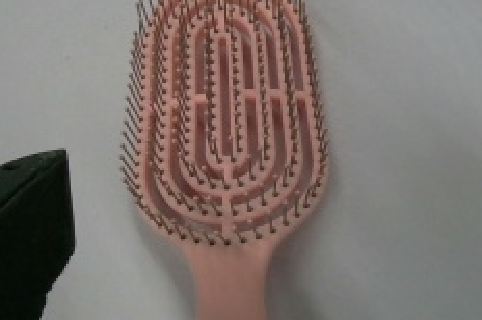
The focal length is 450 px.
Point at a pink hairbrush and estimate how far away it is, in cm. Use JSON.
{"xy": [223, 156], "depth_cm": 15.6}
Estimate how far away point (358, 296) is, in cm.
14.8
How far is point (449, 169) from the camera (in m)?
0.164
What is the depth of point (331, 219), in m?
0.159
